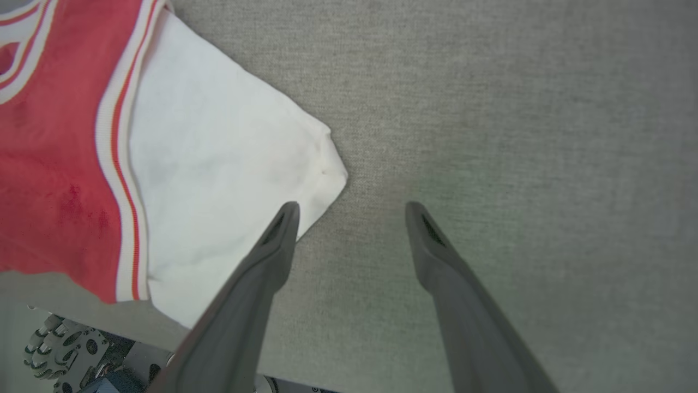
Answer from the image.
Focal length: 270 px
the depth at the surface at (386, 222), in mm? 125 millimetres
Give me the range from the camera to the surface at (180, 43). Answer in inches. 5.2 inches
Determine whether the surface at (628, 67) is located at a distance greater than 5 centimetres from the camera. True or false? True
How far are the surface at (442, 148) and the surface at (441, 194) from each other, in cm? 2.0 centimetres
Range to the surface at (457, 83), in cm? 11.5 centimetres
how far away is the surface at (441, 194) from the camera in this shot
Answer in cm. 12.0 centimetres
